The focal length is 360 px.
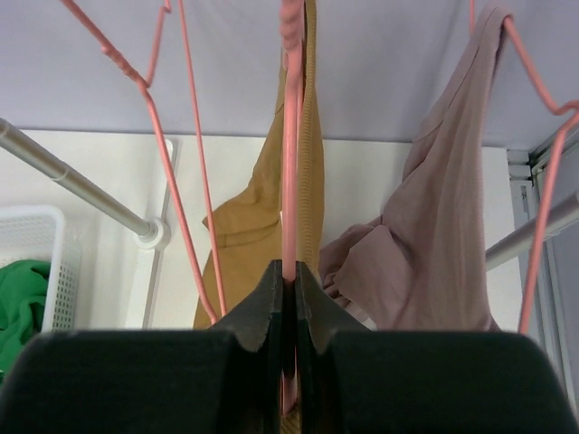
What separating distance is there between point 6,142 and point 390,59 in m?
0.435

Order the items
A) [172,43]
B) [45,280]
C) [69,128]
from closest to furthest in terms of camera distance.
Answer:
[172,43] < [45,280] < [69,128]

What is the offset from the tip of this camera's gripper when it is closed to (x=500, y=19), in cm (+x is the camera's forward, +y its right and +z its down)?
(10.4, 15.2, -16.5)

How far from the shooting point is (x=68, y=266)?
551 millimetres

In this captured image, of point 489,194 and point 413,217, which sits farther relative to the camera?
point 489,194

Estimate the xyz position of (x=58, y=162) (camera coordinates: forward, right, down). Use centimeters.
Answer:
(36.6, -24.5, -6.1)

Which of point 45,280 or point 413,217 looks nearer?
point 413,217

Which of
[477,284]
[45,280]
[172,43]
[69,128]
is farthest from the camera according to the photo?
[69,128]

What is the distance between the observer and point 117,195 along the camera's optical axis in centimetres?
65.6

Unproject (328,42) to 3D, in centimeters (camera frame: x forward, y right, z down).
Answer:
(44.6, 4.5, -22.6)

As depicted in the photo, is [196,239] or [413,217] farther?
[196,239]

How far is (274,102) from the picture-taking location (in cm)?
57.3

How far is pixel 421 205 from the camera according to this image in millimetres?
440

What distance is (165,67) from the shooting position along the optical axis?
0.513 metres

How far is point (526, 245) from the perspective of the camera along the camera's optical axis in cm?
35.4

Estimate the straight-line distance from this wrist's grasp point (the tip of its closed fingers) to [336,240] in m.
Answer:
0.411

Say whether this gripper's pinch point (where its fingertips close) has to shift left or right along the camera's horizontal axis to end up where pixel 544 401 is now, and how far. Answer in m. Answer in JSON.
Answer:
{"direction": "right", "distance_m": 0.023}

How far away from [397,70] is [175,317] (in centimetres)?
50.2

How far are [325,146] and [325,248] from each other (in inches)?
8.13

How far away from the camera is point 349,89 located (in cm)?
52.6

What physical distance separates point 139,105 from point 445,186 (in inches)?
20.42

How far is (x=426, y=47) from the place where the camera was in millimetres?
438

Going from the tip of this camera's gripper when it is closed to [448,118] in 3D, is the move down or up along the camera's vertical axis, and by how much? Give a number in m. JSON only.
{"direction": "up", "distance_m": 0.118}

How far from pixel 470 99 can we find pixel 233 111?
1.356ft

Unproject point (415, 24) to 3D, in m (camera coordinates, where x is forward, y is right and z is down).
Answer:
(0.408, 0.143, -0.228)

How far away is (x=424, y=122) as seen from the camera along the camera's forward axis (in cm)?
41.5

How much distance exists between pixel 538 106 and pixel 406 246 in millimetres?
285
